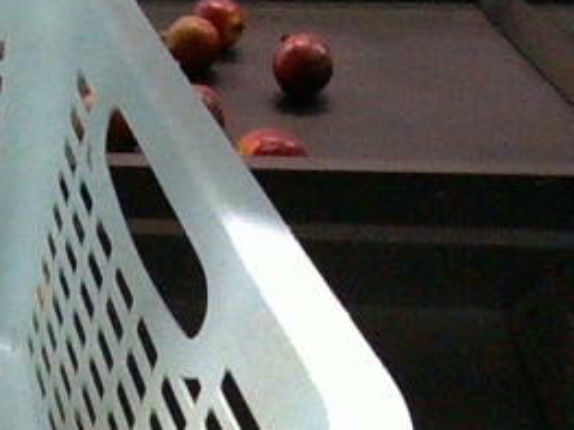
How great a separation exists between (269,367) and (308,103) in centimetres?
89.3

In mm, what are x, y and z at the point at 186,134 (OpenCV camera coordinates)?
(-30, -24, 264)

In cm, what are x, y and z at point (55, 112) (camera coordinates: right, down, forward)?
(-9.7, -4.3, 36.0)

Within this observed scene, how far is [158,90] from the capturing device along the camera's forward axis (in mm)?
283

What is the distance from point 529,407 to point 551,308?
94mm

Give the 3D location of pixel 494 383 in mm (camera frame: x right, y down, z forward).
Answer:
(164, 136, 725)

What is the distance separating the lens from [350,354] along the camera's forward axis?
0.643 ft

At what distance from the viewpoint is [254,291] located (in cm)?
21.3

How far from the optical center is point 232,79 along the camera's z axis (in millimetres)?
1132

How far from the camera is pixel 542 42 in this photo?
1239 millimetres

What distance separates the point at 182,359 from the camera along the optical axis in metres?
0.255

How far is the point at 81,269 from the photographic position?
33.7 centimetres

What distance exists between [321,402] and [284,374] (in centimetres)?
1.8

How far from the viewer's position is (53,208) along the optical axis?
1.215 ft

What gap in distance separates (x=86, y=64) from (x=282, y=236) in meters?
0.143

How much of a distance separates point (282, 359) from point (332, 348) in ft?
0.038

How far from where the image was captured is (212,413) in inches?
9.34
